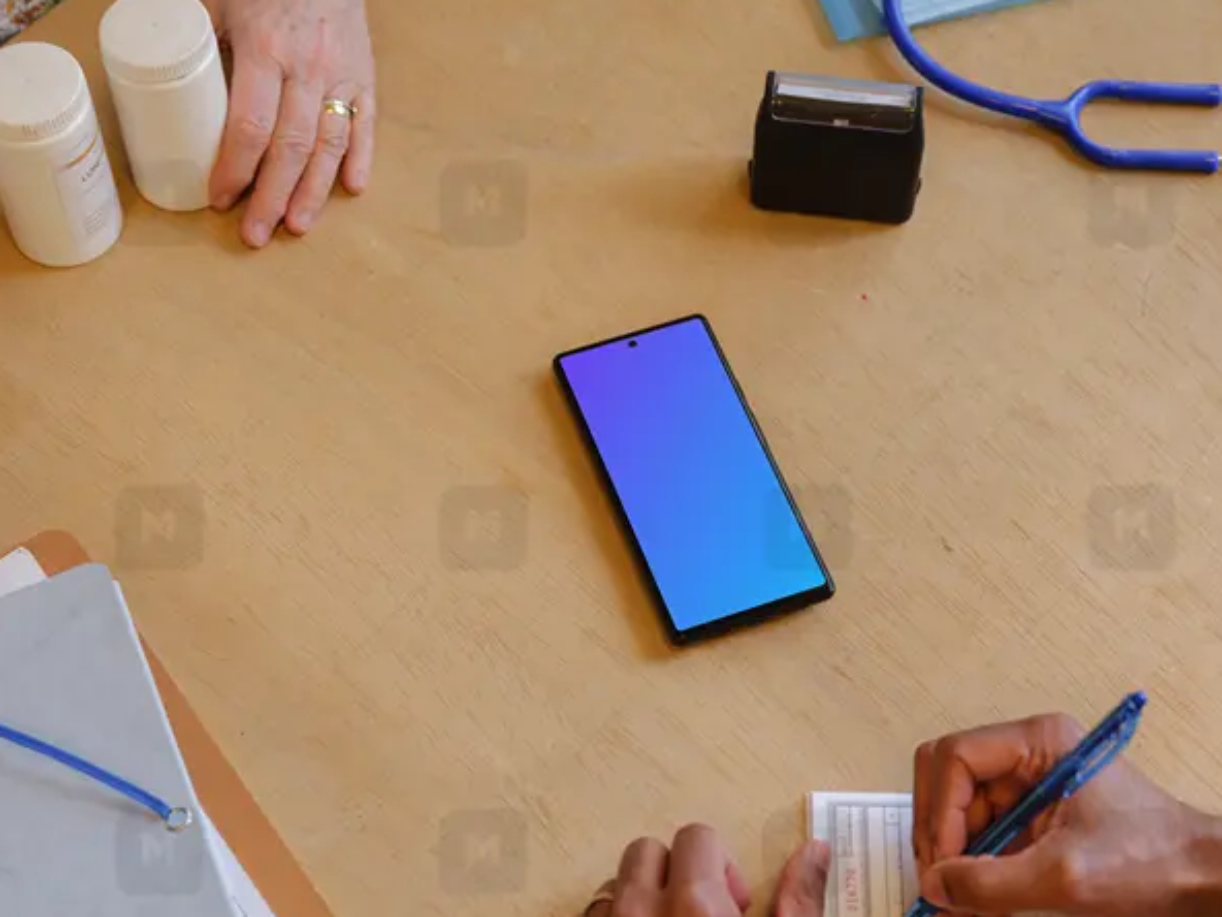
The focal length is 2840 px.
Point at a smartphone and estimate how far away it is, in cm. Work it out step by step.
Location: (692, 482)
Edges: (618, 337), (766, 618)
Size in the image = sqrt((766 - 618)^2 + (618 - 337)^2) = 318 px
Real size: about 14.8 cm
Distance = focal length * real size / size in the image = 2840 * 14.8 / 318 = 132.2 cm
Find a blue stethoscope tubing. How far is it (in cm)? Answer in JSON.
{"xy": [1132, 87], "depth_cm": 143.3}
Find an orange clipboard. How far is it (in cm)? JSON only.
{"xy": [287, 907], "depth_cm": 123.2}
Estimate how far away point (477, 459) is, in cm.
133.0
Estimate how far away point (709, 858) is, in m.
1.233
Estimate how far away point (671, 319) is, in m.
1.368
